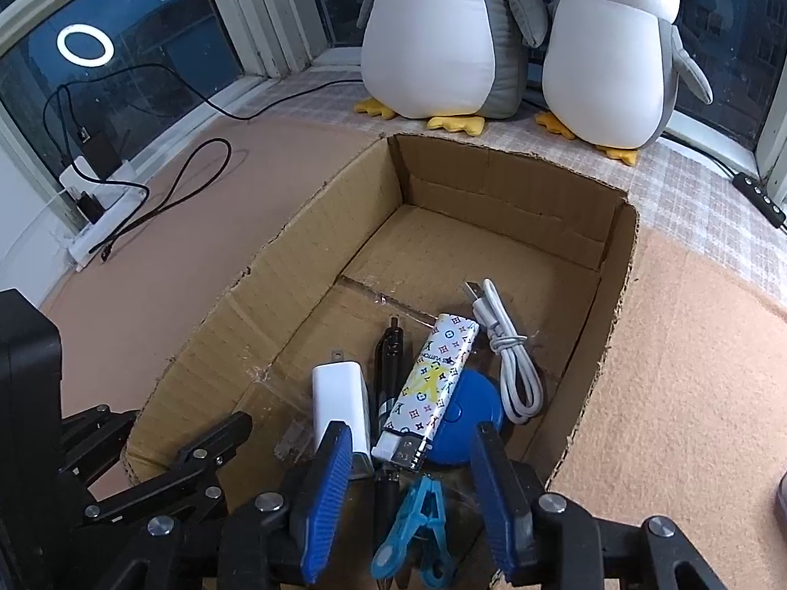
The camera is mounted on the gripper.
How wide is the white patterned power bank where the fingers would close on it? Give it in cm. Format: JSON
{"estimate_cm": 2.2}
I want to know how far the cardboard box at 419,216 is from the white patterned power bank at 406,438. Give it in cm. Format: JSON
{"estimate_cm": 16.3}
